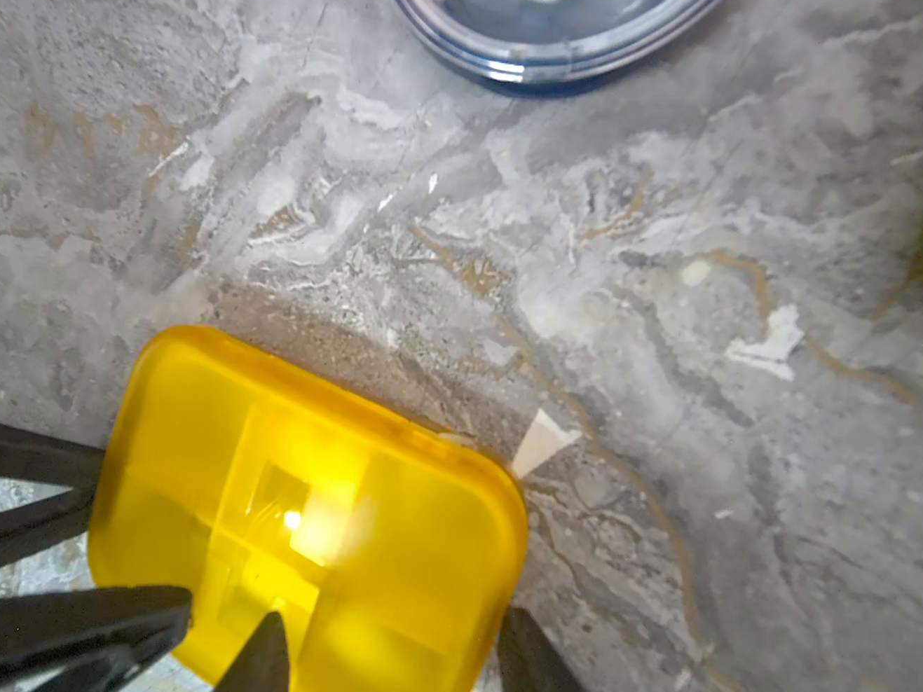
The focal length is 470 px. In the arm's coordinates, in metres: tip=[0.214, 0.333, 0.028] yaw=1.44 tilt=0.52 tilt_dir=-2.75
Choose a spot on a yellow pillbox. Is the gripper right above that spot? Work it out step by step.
Yellow pillbox: pixel (338, 511)
Going straight down, the gripper lands at: (406, 635)
Gap right in the image ≈ -0.015 m
Gap up in the image ≈ 0.022 m
Image right, in the arm's axes = (cos(yaw), sin(yaw)) = (cos(1.44), sin(1.44)) = (0.130, 0.991)
Image up, in the arm's axes = (-sin(yaw), cos(yaw)) = (-0.991, 0.130)
Move = gap right × image right + gap up × image up = -0.015 × (0.130, 0.991) + 0.022 × (-0.991, 0.130) = (-0.024, -0.012) m
Target = tip + move = (0.214, 0.333) + (-0.024, -0.012) = (0.190, 0.321) m
Distance to move = √((-0.024)² + (-0.012)²) = 0.027 m
Lined up (within 0.02 m)? 0.027 ≥ 0.02, so no
